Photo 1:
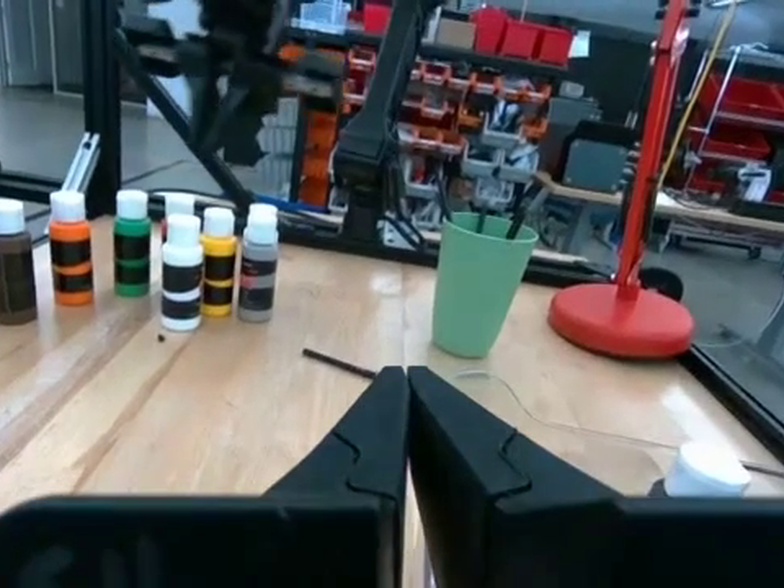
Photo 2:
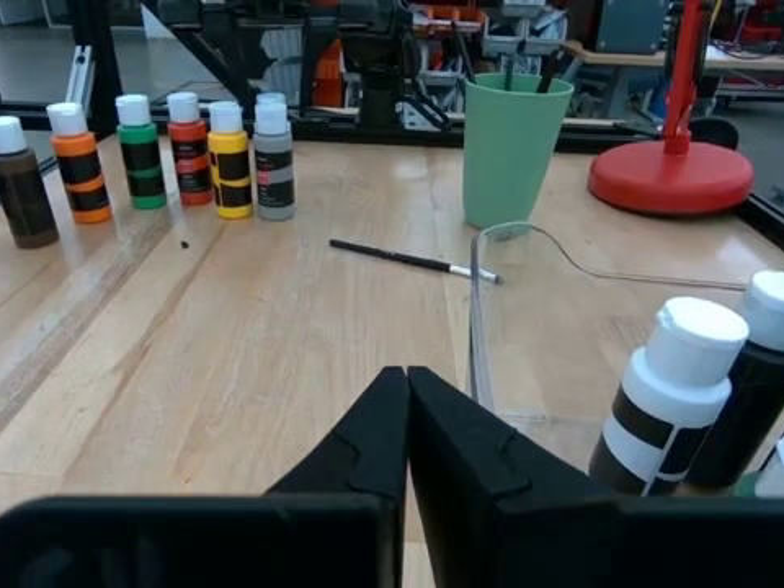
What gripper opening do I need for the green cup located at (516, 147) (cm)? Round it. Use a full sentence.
The width of the green cup located at (516, 147) is 7 centimeters.
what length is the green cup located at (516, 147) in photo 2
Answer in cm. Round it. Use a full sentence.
The longest side of the green cup located at (516, 147) in photo 2 is approximately 12 centimeters.
